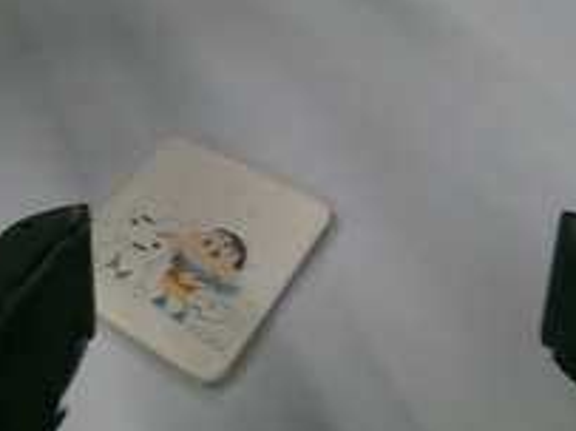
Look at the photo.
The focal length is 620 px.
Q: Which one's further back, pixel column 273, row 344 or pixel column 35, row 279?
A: Pixel column 273, row 344
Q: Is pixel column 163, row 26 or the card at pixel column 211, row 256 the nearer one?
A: The card at pixel column 211, row 256
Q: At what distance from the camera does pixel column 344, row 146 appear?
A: 0.185m
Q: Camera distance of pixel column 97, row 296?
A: 0.162m
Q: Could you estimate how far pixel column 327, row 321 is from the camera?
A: 0.155m
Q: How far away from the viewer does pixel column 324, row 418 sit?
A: 0.142m
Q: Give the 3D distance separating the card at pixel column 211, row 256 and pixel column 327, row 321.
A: 0.036m
